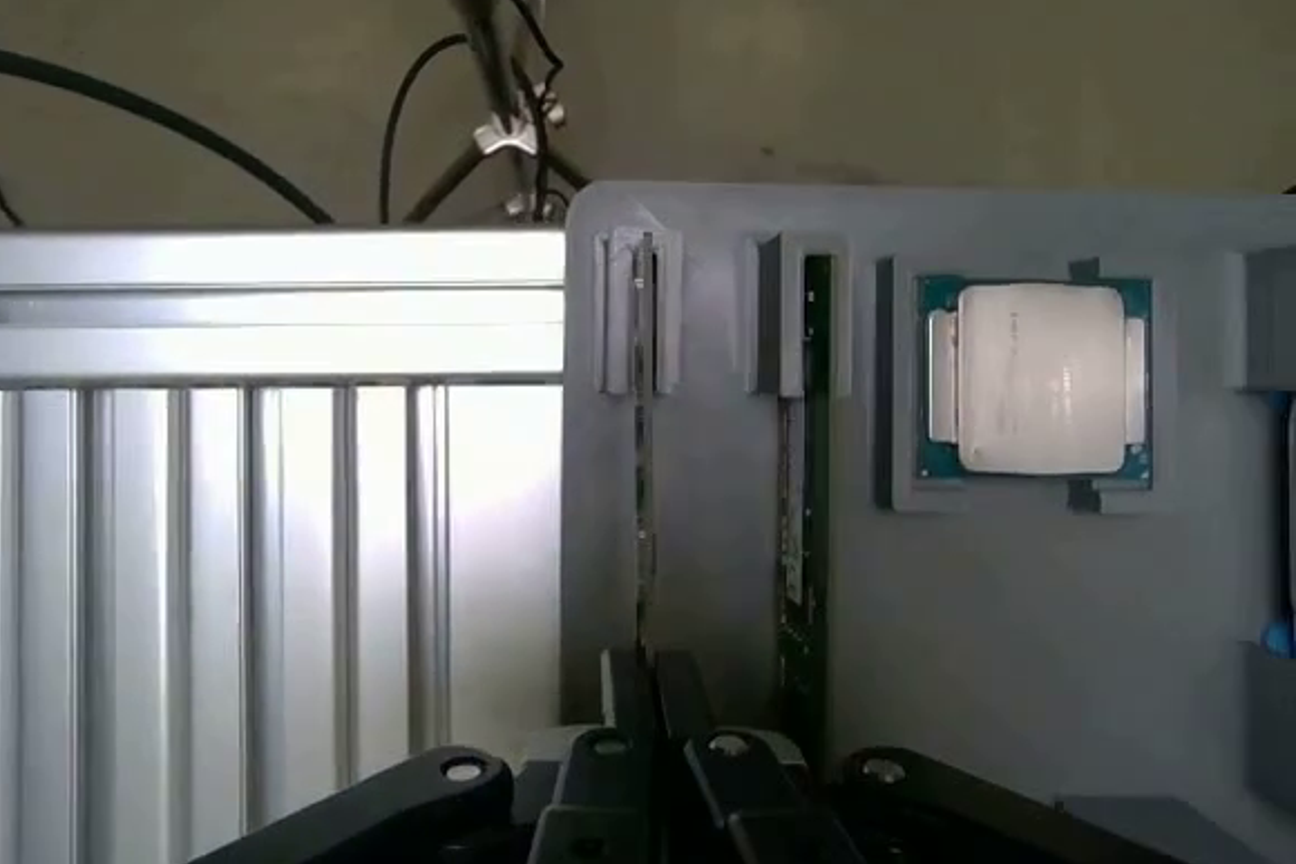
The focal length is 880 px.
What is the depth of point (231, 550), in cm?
21.1
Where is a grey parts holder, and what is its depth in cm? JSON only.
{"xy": [1040, 644], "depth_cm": 20.7}
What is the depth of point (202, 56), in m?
1.06
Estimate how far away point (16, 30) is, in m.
1.06
